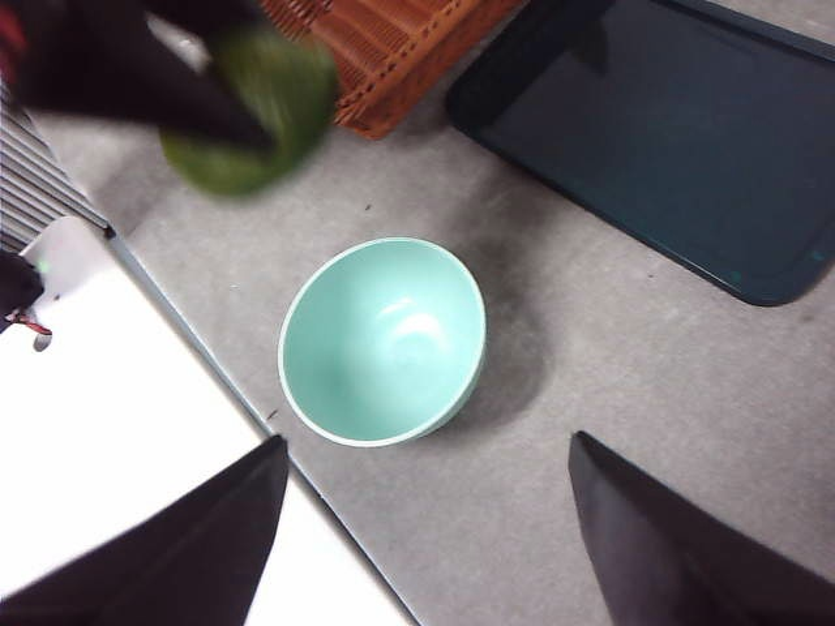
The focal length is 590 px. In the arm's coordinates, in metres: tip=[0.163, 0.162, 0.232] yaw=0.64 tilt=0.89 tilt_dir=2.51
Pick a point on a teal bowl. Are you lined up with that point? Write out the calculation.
Teal bowl: pixel (381, 344)
Going straight down, the gripper lands at: (565, 543)
Error right in the image ≈ -0.101 m
Error up in the image ≈ 0.116 m
Image right, in the arm's axes = (cos(yaw), sin(yaw)) = (cos(0.64), sin(0.64)) = (0.802, 0.597)
Image up, in the arm's axes = (-sin(yaw), cos(yaw)) = (-0.597, 0.802)
Move = error right · image right + error up · image up = -0.101 · (0.802, 0.597) + 0.116 · (-0.597, 0.802) = (-0.150, 0.033) m
New position = tip + move = (0.163, 0.162) + (-0.150, 0.033) = (0.013, 0.195) m
Distance to move = √((-0.150)² + 0.033²) = 0.154 m
Lined up (within 0.02 m)? 0.154 ≥ 0.02, so no
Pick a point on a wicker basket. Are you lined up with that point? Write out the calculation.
Wicker basket: pixel (381, 71)
Going straight down, the gripper lands at: (565, 543)
Error right in the image ≈ -0.079 m
Error up in the image ≈ 0.276 m
Image right, in the arm's axes = (cos(yaw), sin(yaw)) = (cos(0.64), sin(0.64)) = (0.802, 0.597)
Image up, in the arm's axes = (-sin(yaw), cos(yaw)) = (-0.597, 0.802)
Move = error right · image right + error up · image up = -0.079 · (0.802, 0.597) + 0.276 · (-0.597, 0.802) = (-0.228, 0.174) m
New position = tip + move = (0.163, 0.162) + (-0.228, 0.174) = (-0.065, 0.336) m
Distance to move = √((-0.228)² + 0.174²) = 0.287 m
Lined up (within 0.02 m)? 0.287 ≥ 0.02, so no
